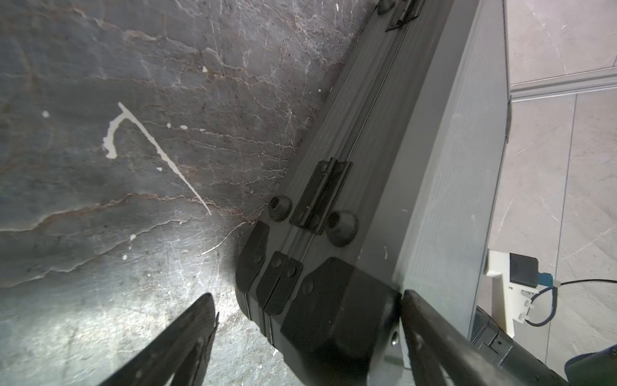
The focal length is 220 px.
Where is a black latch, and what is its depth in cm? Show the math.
Pixel: (322, 189)
Opposite edges: (304, 228), (335, 159)
Span in the image = sqrt((335 - 304)^2 + (228 - 159)^2) = 76 px
Actual span ≈ 4.2 cm
Depth = focal length * actual span / span in the image = 220 * 4.2 / 76 = 12.2 cm
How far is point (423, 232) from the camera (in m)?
0.10
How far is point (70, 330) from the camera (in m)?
0.10
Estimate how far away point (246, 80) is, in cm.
14.5
